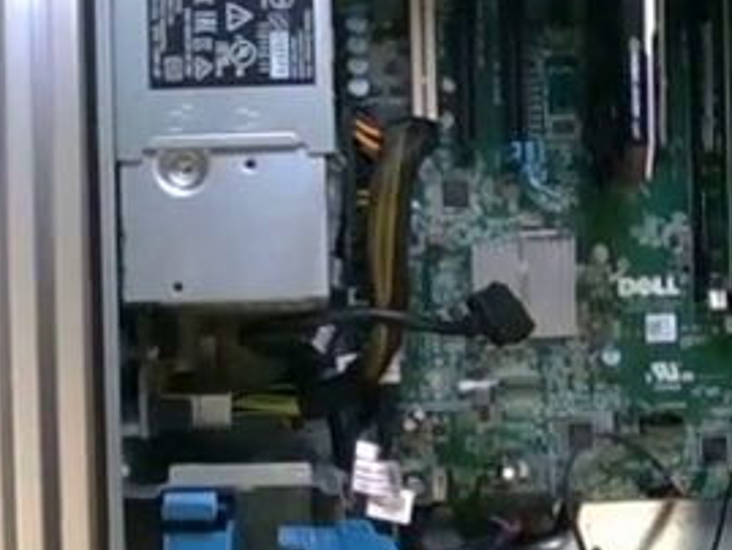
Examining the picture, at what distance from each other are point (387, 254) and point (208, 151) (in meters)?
0.094

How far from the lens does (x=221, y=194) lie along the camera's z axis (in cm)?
32.7

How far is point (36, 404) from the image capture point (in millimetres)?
483

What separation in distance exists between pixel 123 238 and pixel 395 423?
150mm

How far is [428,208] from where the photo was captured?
1.575ft

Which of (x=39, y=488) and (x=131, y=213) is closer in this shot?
(x=131, y=213)

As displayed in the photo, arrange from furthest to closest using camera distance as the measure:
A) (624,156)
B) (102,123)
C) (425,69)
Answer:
1. (425,69)
2. (624,156)
3. (102,123)

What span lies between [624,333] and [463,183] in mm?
96

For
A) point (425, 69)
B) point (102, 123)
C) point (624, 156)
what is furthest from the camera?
point (425, 69)

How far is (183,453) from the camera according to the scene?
0.367 metres

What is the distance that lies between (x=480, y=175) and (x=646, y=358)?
0.108 meters

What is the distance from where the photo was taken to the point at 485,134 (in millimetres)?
484

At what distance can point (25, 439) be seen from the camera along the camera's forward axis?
0.482 meters

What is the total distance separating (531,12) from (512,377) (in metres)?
0.159

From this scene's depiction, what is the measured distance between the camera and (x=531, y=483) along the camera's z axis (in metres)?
0.473

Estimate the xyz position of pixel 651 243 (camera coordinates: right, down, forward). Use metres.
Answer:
(0.124, -0.013, 0.484)

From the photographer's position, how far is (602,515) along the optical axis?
1.603 feet

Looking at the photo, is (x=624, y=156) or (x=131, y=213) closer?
(x=131, y=213)

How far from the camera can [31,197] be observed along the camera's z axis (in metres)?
0.491

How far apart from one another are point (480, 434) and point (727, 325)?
0.380 feet

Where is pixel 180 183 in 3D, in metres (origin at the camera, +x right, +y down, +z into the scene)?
(-0.057, -0.027, 0.327)

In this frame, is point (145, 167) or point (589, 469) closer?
point (145, 167)

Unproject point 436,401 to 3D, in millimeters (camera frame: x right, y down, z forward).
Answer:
(31, 56, 474)
